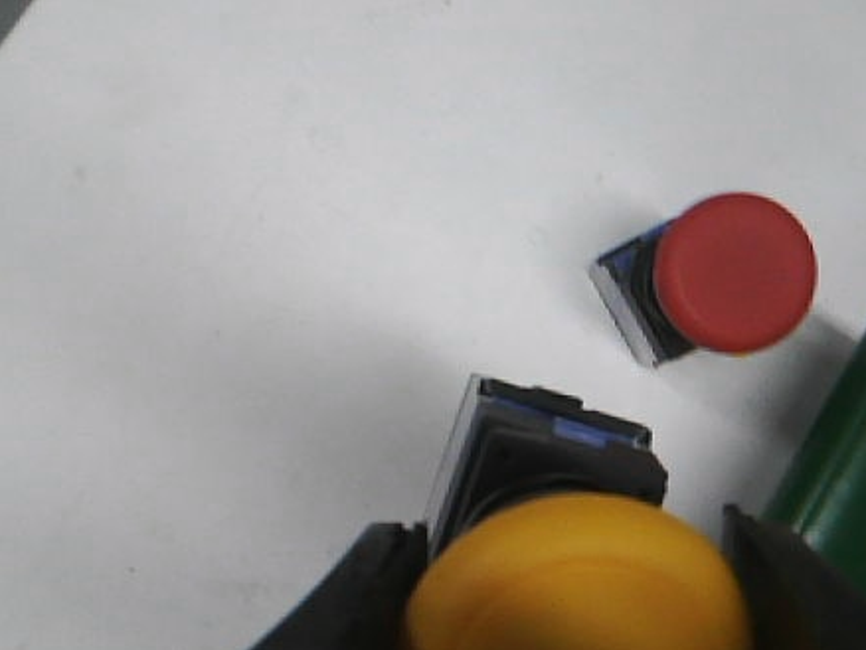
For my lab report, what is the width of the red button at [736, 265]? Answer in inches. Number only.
1.5
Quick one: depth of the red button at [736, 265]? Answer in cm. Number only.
22.1
